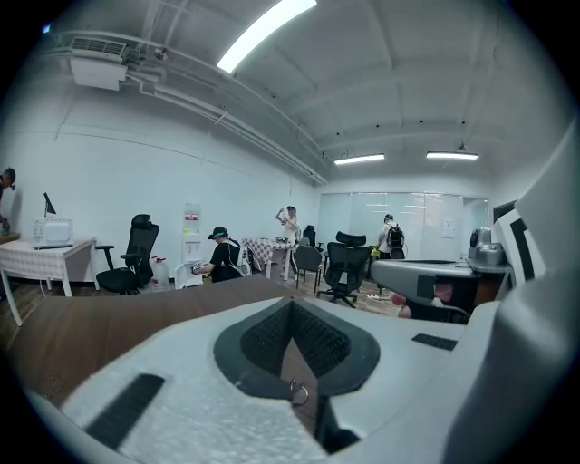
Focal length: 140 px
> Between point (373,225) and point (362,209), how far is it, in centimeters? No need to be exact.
My estimate is 57 cm.
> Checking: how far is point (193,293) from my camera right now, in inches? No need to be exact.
It's roughly 21 in from the lens.
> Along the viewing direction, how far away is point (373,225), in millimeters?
Roughly 3627 mm from the viewpoint.
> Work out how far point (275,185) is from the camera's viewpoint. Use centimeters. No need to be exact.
Approximately 336 cm.
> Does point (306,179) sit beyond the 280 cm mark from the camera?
Yes
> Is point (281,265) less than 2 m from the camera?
No
